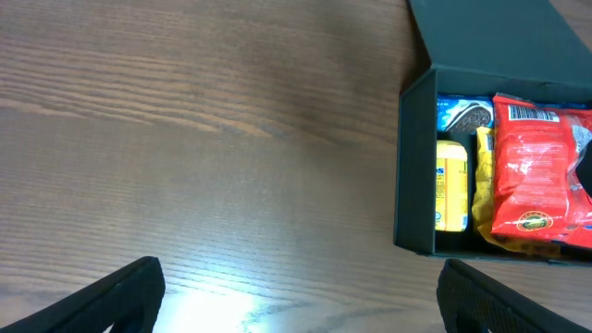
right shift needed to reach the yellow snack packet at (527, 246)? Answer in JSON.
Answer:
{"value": true}
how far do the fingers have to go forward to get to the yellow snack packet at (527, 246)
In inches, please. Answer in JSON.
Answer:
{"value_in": 7.0}
